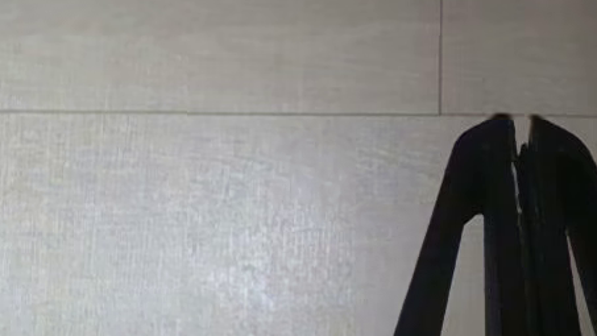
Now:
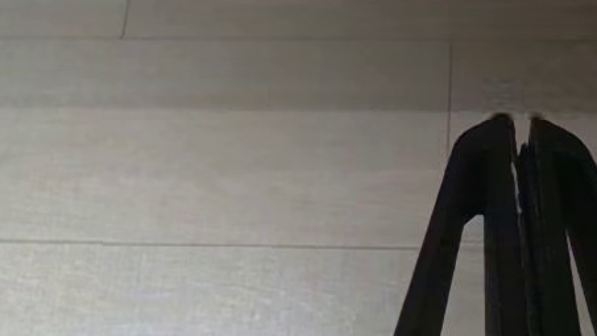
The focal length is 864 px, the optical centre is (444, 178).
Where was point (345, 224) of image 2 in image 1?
[325, 88]
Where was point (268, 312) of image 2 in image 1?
[243, 189]
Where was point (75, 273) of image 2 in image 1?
[26, 147]
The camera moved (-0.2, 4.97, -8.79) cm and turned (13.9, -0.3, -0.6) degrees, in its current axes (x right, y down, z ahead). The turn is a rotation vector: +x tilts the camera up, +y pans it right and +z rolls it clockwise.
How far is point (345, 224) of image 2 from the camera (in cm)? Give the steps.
Match in image 1: (325, 88)
Lens distortion: small
Corrected for the turn = (325, 88) rotated by (-13.9, 0.3, 0.6) degrees = (329, 297)
Shift in y = 297 - 224 = 73 px
Pixels from centre = 297 - 178 = 119 px
Depth = (focal length × move down - pixels from centre × move ahead) / shift = (864 × 4.97 - 119 × (-8.79)) / 73 = (4294.08 - (-1046.01)) / 73 = 5340.09 / 73 = 73.2 cm
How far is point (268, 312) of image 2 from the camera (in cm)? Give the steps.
Match in image 1: (243, 189)
Lens distortion: small
Corrected for the turn = (243, 189) rotated by (-13.9, 0.3, 0.6) degrees = (240, 401)
Shift in y = 401 - 312 = 89 px
Pixels from centre = 401 - 178 = 223 px
Depth = (focal length × move down - pixels from centre × move ahead) / shift = (864 × 4.97 - 223 × (-8.79)) / 89 = (4294.08 - (-1960.17)) / 89 = 6254.25 / 89 = 70.3 cm
